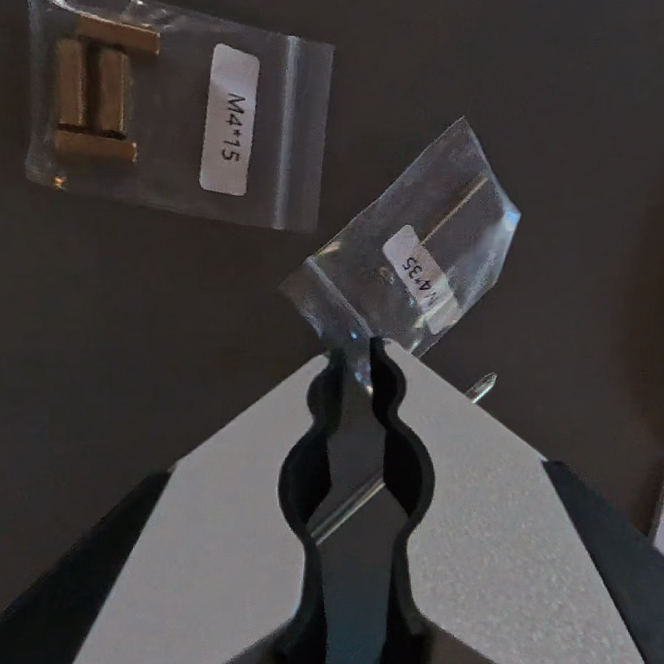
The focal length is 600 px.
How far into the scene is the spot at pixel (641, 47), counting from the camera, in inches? 6.9
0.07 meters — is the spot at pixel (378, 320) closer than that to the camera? no
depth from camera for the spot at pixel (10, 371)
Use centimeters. 13.3
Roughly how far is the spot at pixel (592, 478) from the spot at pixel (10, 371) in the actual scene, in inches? 6.7
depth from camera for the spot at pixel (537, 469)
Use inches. 3.6
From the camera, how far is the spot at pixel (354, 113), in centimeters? 15.2
